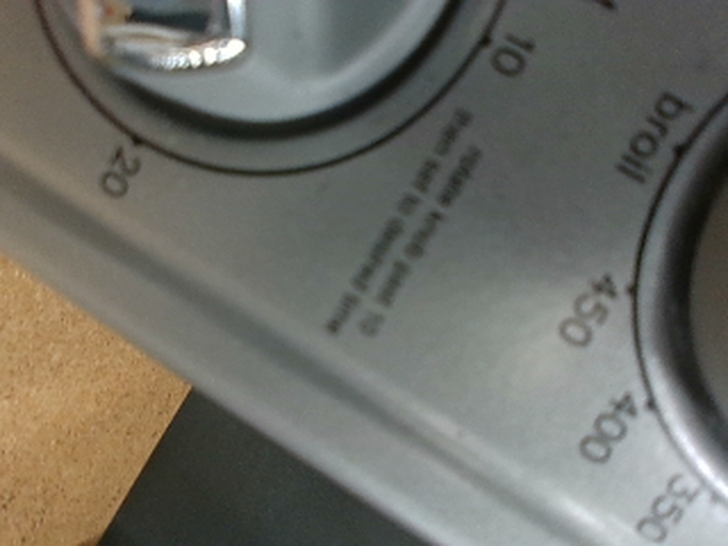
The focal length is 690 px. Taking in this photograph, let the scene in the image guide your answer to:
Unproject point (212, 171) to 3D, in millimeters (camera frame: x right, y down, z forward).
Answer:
(-14, -9, 61)

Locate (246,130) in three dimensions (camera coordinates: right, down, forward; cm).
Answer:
(-1.1, -1.2, 6.0)

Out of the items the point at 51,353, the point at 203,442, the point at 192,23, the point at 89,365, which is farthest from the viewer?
the point at 203,442

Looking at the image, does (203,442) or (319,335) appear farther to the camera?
(203,442)

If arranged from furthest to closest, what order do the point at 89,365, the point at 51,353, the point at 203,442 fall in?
the point at 203,442, the point at 89,365, the point at 51,353

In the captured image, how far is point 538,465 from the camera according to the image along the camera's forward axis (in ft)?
0.19

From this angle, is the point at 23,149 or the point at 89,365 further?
the point at 89,365

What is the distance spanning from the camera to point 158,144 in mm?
61

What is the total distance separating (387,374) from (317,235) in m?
0.01

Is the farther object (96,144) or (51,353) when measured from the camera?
(51,353)

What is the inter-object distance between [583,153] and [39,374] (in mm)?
288

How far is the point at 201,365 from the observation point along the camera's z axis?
0.204ft

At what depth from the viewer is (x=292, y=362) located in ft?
0.20

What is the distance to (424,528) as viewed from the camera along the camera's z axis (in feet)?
0.20

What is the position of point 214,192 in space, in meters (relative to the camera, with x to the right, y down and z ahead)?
(-0.014, -0.007, 0.061)

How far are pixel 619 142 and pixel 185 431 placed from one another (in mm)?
439

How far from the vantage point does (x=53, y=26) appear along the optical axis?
62mm

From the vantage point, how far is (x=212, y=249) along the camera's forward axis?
0.200 feet

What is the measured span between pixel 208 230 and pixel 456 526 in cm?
3.3

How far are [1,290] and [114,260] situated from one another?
208 millimetres

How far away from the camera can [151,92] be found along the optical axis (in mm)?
61

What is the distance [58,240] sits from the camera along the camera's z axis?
0.208 feet

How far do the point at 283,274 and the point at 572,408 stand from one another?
1.05 inches
